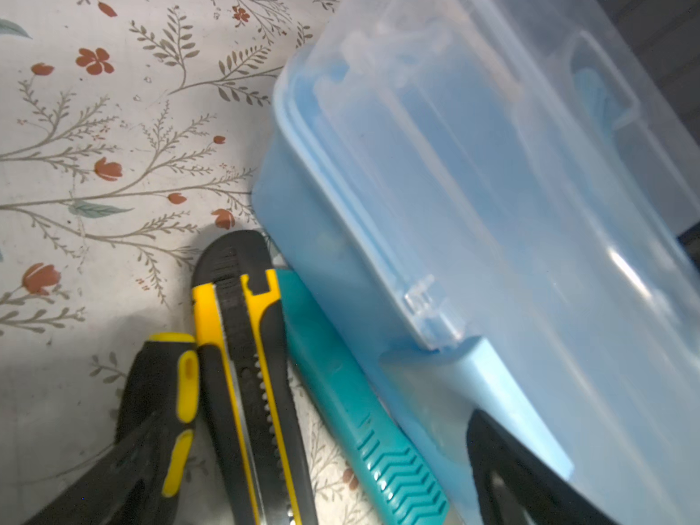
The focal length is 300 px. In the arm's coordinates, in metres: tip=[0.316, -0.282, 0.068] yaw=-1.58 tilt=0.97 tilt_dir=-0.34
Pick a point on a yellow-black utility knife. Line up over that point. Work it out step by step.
Yellow-black utility knife: at (246, 360)
Going straight down, the gripper lands at: (276, 424)
Error right in the image ~ -0.015 m
Error up in the image ~ 0.023 m
Image right, in the arm's axes = (cos(yaw), sin(yaw)) = (cos(-1.58), sin(-1.58)) = (-0.009, -1.000)
Image up, in the arm's axes = (-sin(yaw), cos(yaw)) = (1.000, -0.009)
Move = error right * image right + error up * image up = -0.015 * (-0.009, -1.000) + 0.023 * (1.000, -0.009) = (0.023, 0.015) m
Target = tip + move = (0.316, -0.282) + (0.023, 0.015) = (0.339, -0.267) m
Length of the move = sqrt(0.023**2 + 0.015**2) = 0.027 m
Already lined up (within 0.02 m)? 0.027 >= 0.02, so no
